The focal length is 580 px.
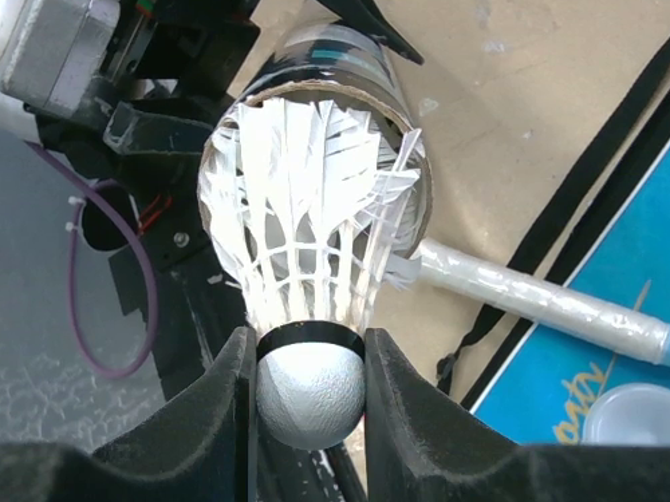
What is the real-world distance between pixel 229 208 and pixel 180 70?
0.485 feet

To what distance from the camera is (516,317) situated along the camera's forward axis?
15.34 inches

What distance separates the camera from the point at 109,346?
50.8 centimetres

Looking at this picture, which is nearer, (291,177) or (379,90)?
(291,177)

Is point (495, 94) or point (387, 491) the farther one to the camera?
point (495, 94)

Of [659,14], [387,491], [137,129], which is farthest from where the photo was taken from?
[659,14]

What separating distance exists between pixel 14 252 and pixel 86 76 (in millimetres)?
491

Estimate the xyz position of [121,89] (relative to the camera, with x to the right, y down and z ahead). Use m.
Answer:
(-0.092, -0.069, 0.250)

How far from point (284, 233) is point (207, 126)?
142 mm

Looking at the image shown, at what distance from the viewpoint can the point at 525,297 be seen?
0.36 meters

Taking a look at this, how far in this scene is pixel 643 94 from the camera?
41.1 cm

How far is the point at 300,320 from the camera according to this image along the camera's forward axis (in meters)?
0.13

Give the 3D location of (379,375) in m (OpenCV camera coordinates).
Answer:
(0.008, 0.023, 0.107)

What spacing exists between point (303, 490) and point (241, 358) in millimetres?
321

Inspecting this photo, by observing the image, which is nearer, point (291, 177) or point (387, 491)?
point (387, 491)

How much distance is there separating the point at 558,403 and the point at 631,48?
0.863 ft

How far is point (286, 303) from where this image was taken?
5.46 inches

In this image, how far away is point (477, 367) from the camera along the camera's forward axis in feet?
1.27

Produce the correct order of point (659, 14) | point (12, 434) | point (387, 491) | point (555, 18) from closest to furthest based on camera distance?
point (387, 491) → point (659, 14) → point (555, 18) → point (12, 434)

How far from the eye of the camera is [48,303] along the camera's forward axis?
21.85 inches

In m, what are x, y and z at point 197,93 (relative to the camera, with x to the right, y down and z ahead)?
(-0.069, -0.079, 0.294)

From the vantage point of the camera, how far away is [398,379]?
0.339ft

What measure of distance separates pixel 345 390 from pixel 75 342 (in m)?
0.47
